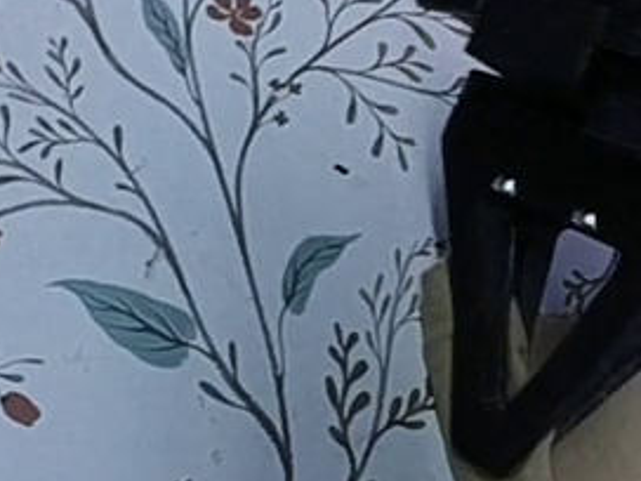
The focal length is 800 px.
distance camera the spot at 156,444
I'd say 16.5 cm.
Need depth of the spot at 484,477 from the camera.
I'd estimate 17.9 cm.
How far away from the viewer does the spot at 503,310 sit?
18.1 cm.
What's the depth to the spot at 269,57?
Close to 21.5 cm.
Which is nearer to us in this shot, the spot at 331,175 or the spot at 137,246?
The nearer one is the spot at 137,246.
